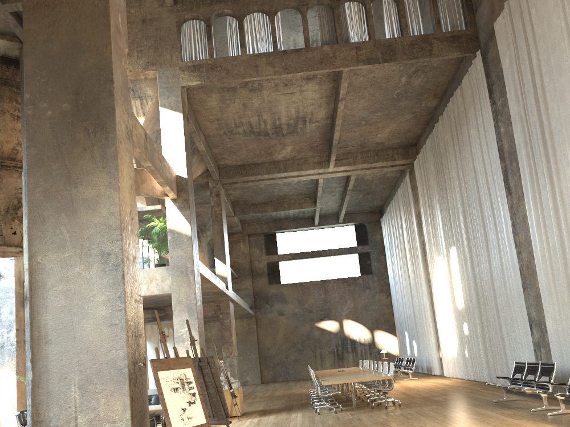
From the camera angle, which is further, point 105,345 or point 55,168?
point 55,168

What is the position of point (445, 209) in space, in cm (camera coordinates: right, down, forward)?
(545, -13, 1720)

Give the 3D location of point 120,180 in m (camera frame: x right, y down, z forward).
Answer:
(-1.91, -0.38, 5.93)

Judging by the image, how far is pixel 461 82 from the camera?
15072 mm

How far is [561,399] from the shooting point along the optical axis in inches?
319

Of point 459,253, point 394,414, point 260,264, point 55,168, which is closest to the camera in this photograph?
point 55,168

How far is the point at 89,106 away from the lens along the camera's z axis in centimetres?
615

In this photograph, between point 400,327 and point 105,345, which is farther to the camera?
point 400,327

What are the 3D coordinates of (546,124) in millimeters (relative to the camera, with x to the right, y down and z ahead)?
(5174, -1731, 10256)

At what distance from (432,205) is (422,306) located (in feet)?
15.7

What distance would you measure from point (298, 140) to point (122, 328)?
14671mm

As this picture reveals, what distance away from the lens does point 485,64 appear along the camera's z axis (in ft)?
44.6

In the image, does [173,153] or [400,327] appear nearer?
[173,153]

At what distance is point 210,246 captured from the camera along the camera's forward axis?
92.0 feet

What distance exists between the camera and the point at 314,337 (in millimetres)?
28210

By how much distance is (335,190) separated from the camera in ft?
83.6

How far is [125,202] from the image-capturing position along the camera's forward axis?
5.98 meters

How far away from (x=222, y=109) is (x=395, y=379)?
12.9m

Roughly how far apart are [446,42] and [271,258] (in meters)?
17.9

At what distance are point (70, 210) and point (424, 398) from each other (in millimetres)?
10091

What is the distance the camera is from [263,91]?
621 inches

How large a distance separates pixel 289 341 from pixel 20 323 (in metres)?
17.8

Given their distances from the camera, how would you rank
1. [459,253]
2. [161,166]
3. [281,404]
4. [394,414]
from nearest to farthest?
1. [394,414]
2. [161,166]
3. [281,404]
4. [459,253]
